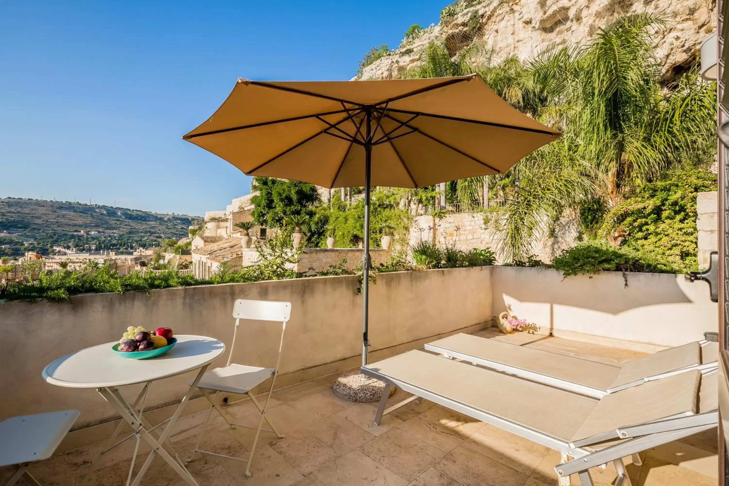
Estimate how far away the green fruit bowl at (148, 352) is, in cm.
176.7
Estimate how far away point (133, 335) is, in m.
1.877
